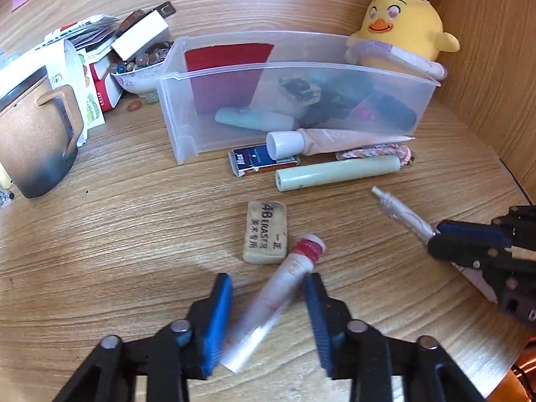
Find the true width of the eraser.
0.9 inches.
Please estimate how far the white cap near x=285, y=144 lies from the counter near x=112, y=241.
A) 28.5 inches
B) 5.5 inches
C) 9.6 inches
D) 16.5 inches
B
